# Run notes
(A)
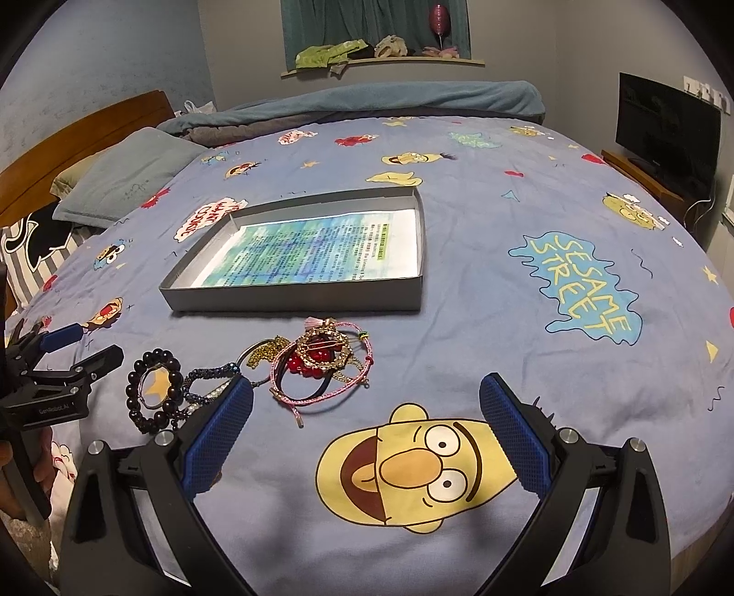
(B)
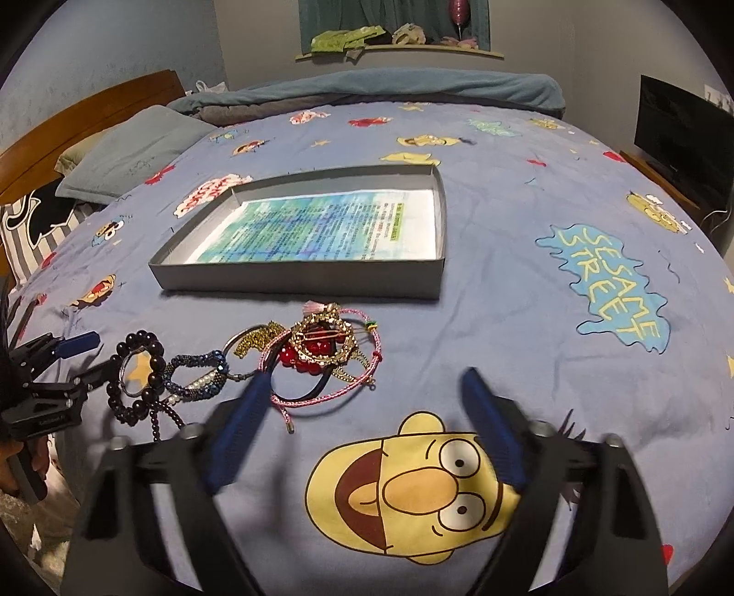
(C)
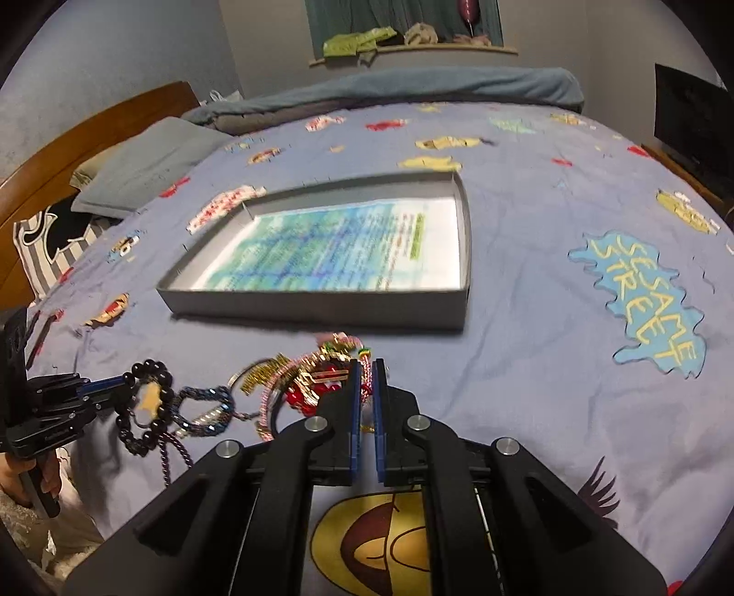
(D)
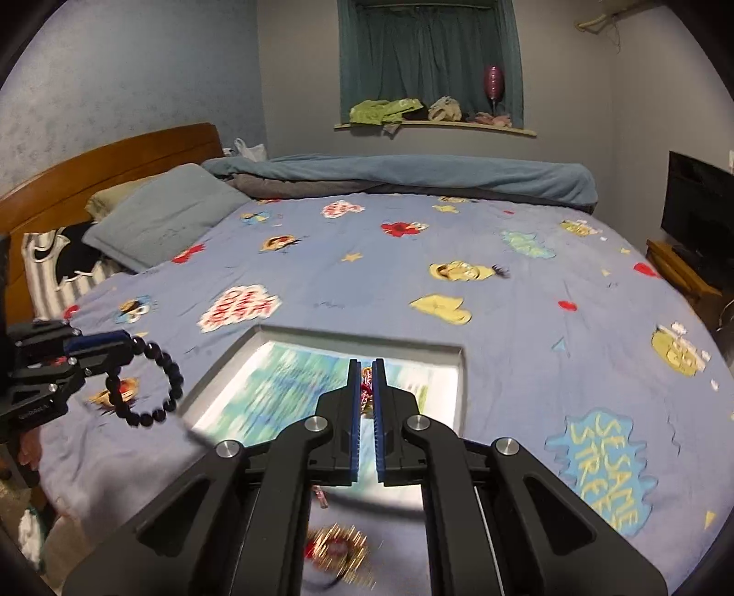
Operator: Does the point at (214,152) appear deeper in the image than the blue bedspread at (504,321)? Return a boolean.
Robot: True
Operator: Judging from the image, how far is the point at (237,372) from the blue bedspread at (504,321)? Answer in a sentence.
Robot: I'd say 39.4 cm.
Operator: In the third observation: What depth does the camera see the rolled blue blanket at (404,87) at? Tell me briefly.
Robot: 87.3 cm or so.
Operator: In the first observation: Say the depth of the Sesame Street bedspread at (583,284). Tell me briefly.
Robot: Looks like 22.5 cm.
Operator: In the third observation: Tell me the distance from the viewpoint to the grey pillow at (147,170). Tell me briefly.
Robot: Depth: 70.5 cm.
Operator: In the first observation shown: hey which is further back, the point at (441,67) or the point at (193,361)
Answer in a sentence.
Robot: The point at (441,67) is the farther one.
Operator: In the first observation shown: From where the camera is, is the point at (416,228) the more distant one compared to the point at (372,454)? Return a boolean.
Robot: True
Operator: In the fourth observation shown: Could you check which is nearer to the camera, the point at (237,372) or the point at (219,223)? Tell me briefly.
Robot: Should be the point at (237,372).
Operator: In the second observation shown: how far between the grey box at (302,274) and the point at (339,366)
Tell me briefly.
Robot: Best guess: 7.4 cm.
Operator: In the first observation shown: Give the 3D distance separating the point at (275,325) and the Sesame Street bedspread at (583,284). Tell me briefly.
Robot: Approximately 30.8 cm.
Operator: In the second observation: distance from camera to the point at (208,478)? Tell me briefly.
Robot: Somewhere near 5.4 cm.
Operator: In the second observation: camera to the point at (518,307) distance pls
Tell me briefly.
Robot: Roughly 18.3 cm from the viewpoint.
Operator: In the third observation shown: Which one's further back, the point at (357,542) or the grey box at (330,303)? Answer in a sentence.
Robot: I'd go with the grey box at (330,303).
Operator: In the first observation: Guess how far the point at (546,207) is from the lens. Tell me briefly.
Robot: Close to 33.5 cm.
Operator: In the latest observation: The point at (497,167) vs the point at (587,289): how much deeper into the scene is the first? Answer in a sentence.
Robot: The point at (497,167) sits 53.4 cm further back.
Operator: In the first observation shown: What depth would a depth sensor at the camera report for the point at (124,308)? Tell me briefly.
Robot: 32.3 cm, roughly.
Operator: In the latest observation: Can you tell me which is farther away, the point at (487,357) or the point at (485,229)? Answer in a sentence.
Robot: The point at (485,229), it's more distant.
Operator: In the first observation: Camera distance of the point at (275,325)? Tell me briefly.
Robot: 24.8 cm.
